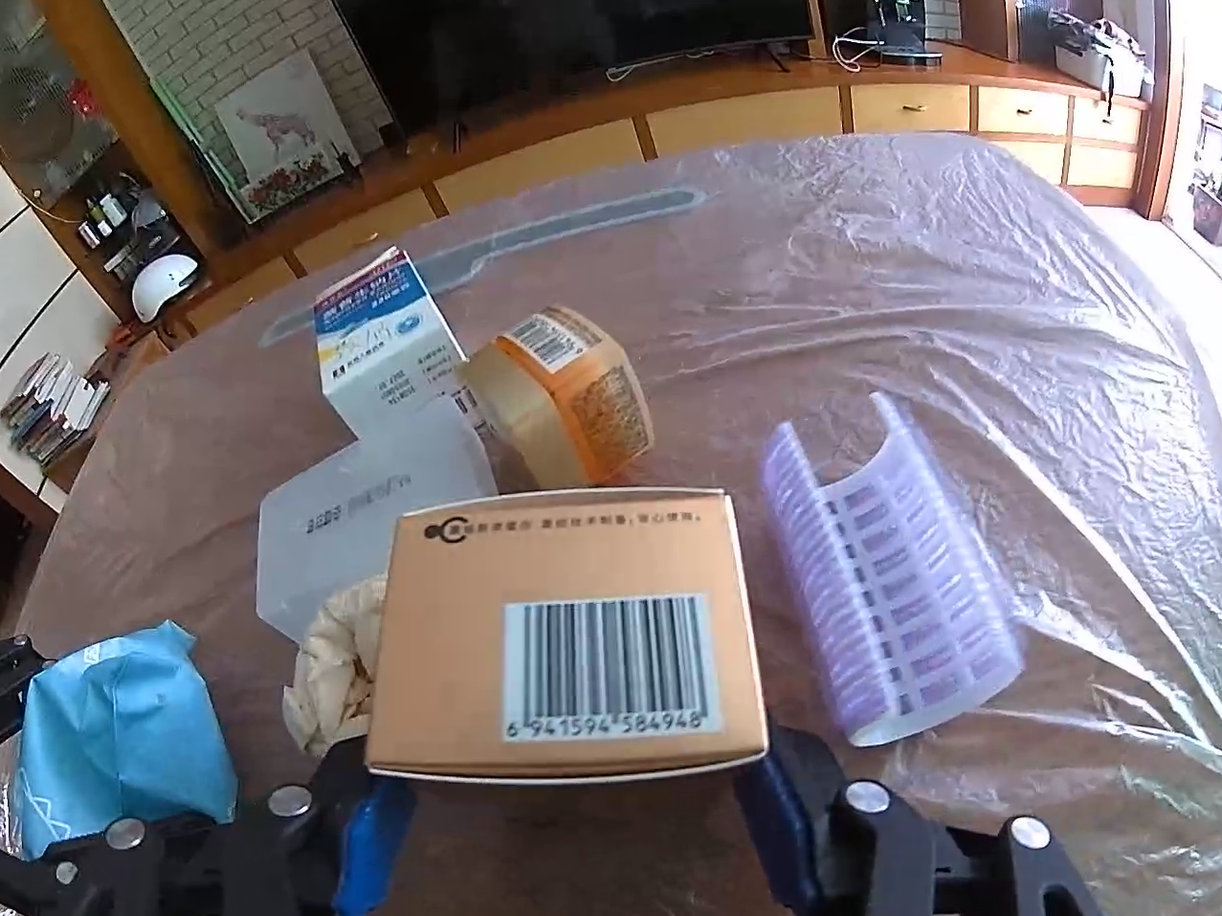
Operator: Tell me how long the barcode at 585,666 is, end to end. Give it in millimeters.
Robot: 31 mm
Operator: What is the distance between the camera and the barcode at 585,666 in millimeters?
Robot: 85 mm
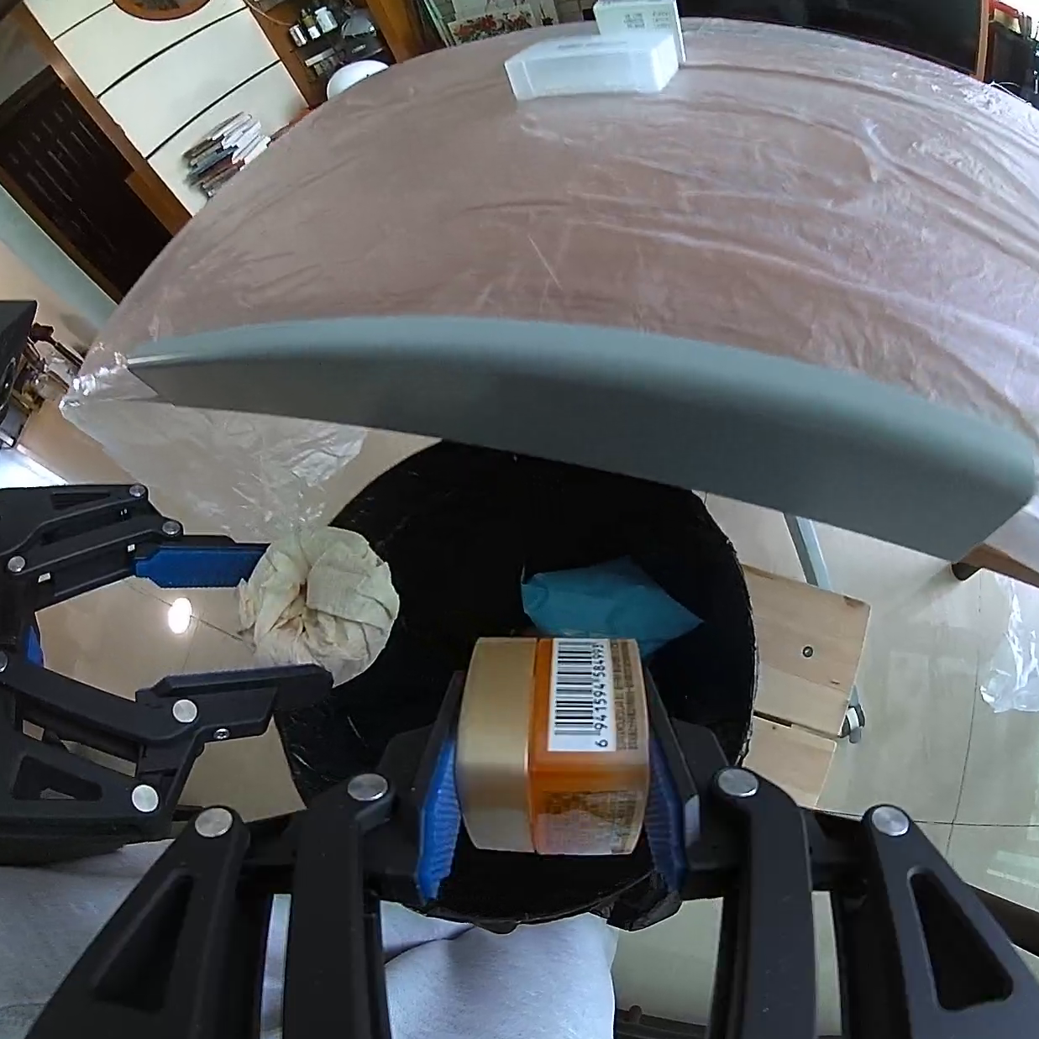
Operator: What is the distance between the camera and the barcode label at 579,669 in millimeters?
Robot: 110 mm
